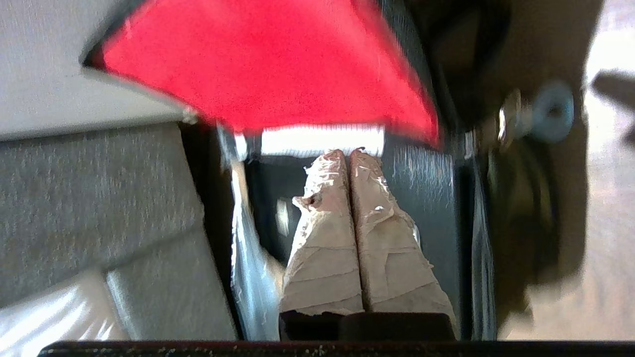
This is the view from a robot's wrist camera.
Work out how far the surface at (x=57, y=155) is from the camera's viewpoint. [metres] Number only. 0.573
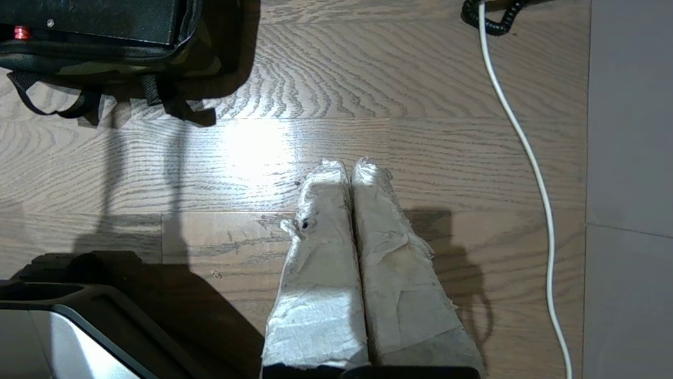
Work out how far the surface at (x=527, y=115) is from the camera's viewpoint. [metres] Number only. 0.566
